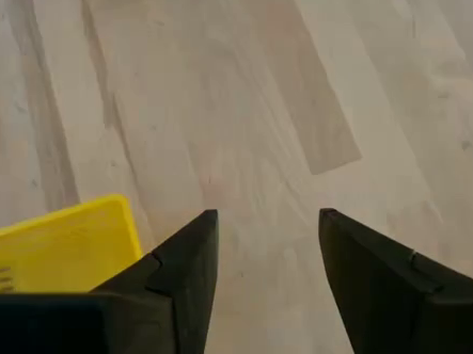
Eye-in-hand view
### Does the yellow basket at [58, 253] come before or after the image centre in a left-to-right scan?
before

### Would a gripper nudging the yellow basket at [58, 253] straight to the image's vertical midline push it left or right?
right

